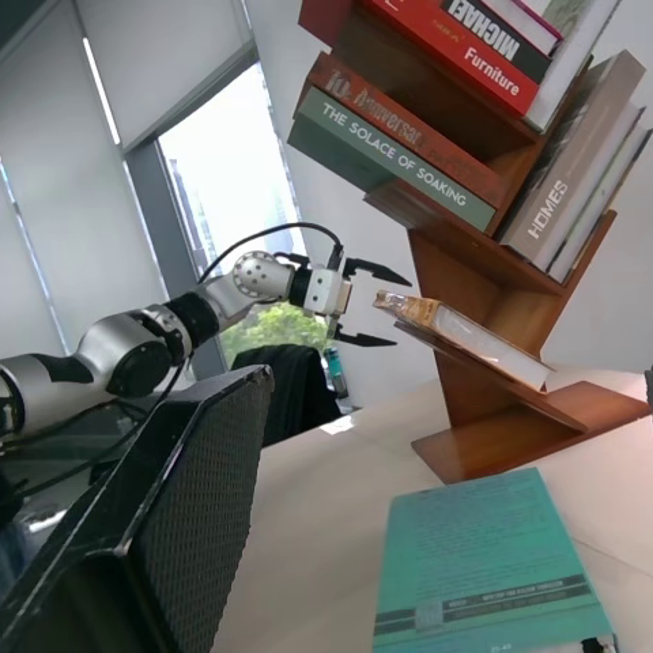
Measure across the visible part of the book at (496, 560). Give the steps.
True span: about 15.2 cm
Edges: (382, 560), (580, 560)
Apparent span = 580 - 382 = 198 px
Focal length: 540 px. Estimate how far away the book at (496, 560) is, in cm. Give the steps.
Distance = focal length * true span / apparent span = 540 * 15.2 / 198 = 41.5 cm
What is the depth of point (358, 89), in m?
0.486
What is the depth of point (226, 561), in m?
0.078
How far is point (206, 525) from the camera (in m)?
0.071
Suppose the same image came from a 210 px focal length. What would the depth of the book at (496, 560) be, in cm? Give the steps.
Distance = focal length * true span / apparent span = 210 * 15.2 / 198 = 16.1 cm
